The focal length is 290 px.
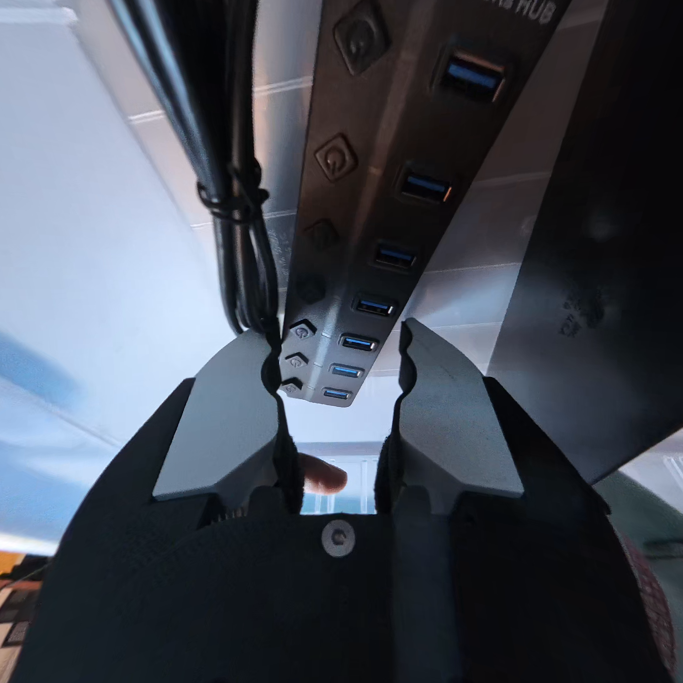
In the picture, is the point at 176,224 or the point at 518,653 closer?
the point at 518,653

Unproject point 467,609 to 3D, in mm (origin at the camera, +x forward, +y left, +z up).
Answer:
(41, -18, -39)

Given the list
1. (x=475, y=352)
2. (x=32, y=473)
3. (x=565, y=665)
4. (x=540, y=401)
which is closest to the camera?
(x=565, y=665)

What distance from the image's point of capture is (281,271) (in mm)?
125

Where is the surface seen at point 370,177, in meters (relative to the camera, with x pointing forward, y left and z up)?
(0.076, -0.008, 0.044)

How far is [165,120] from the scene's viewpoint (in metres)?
0.088

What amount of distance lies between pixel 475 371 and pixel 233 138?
9.1 cm

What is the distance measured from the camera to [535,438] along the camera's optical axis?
0.233 ft

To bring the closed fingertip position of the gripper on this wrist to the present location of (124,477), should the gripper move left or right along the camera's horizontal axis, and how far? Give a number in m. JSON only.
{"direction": "left", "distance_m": 0.047}

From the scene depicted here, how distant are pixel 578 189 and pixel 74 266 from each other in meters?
0.197

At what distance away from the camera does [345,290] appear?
105 mm

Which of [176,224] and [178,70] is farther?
[176,224]

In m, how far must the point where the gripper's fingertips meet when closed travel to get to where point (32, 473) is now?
0.440

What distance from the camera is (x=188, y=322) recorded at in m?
0.156

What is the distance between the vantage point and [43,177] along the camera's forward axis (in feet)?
0.342

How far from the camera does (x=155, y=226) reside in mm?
115

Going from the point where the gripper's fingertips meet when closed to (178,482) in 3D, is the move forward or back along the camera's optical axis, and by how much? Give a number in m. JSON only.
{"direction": "back", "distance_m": 0.081}

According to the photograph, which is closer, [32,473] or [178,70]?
[178,70]

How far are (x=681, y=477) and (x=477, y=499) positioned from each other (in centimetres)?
14.3

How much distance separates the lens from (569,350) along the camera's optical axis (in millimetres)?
88

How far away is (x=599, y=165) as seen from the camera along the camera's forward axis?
0.072 meters

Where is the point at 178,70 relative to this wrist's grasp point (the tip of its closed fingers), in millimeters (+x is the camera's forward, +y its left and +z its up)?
(-95, 27, 37)

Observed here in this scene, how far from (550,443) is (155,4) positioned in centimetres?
11.2

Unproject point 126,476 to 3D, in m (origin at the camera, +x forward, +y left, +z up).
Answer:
(0.063, 0.047, -0.030)

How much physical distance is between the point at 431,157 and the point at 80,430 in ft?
1.184

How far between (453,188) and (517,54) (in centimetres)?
2.6

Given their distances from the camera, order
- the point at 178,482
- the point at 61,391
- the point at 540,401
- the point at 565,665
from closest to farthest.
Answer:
the point at 565,665 → the point at 178,482 → the point at 540,401 → the point at 61,391
